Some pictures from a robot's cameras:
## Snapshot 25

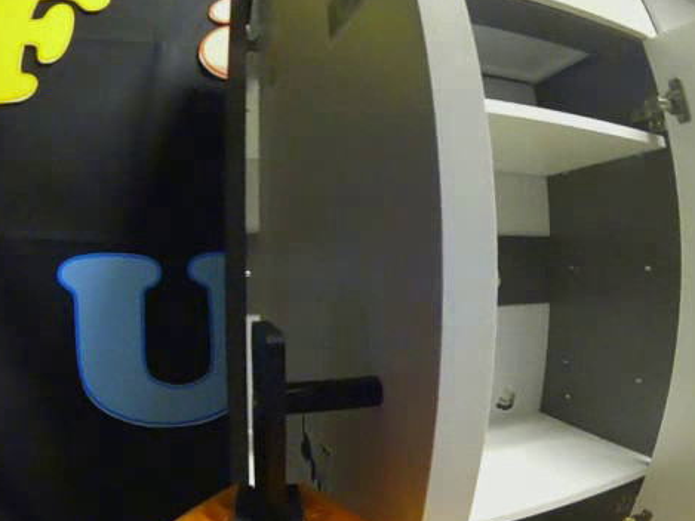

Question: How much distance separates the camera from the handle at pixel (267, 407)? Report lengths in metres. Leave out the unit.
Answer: 0.110

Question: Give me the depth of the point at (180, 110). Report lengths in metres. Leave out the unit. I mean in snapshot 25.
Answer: 0.686

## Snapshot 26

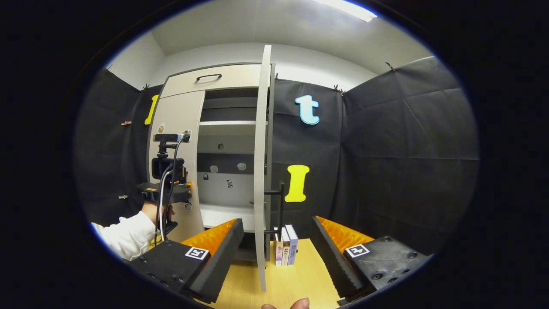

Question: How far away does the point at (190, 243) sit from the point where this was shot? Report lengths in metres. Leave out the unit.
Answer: 0.067

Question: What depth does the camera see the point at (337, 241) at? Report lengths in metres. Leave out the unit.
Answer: 0.077

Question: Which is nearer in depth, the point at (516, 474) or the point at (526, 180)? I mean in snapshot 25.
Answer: point at (516, 474)

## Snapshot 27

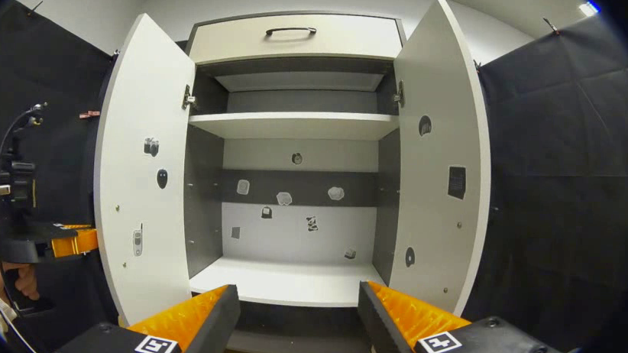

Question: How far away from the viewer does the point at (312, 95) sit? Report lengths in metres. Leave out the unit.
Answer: 0.643

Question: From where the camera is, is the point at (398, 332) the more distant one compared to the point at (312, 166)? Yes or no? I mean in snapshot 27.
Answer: No

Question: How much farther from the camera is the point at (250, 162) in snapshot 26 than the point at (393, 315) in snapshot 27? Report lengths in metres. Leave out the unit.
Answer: 0.547

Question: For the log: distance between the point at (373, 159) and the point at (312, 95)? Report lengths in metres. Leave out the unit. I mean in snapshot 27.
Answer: 0.273

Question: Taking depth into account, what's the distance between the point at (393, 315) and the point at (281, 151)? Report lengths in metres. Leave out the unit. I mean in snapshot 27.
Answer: 0.598

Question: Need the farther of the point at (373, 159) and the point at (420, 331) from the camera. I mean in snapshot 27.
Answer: point at (373, 159)

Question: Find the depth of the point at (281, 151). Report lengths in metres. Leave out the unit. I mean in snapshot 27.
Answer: 0.652

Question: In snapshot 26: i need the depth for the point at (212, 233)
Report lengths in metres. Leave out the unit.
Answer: 0.093

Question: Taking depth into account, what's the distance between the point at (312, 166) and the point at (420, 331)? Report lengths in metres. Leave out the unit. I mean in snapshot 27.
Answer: 0.595

